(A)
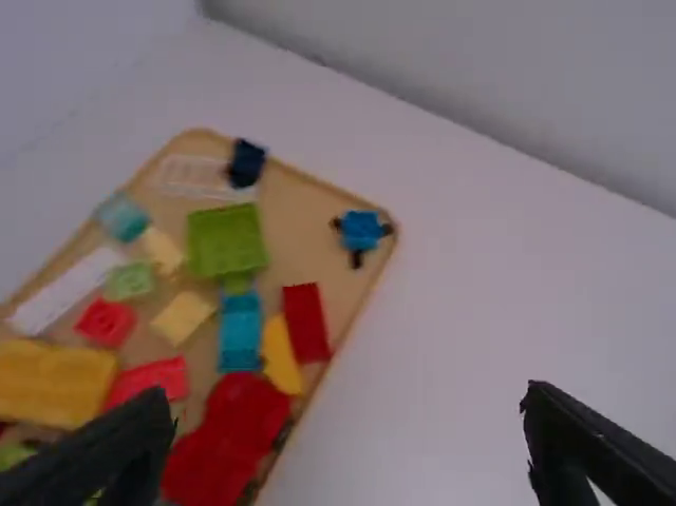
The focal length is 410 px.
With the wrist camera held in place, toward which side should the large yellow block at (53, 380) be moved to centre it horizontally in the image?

Right.

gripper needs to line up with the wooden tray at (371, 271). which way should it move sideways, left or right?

Right.

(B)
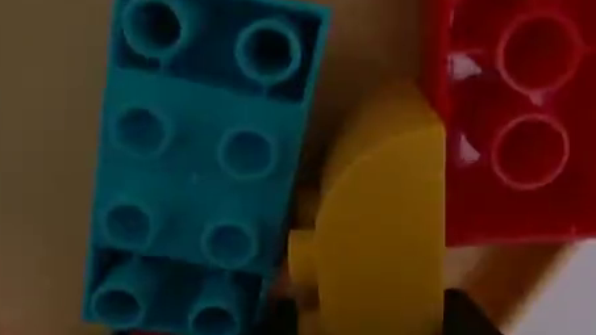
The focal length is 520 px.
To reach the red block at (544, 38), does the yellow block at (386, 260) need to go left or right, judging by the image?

Right.

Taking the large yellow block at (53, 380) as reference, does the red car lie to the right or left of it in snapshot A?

Right.

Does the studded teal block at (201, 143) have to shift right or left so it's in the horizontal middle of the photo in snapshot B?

Right.

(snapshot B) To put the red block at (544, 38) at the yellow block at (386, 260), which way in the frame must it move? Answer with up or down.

Down.

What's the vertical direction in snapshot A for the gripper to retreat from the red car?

Up.

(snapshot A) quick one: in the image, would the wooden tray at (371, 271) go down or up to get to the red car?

Down.

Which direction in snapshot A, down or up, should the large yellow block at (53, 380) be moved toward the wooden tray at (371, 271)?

Up.

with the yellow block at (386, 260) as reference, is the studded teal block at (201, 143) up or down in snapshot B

Up.

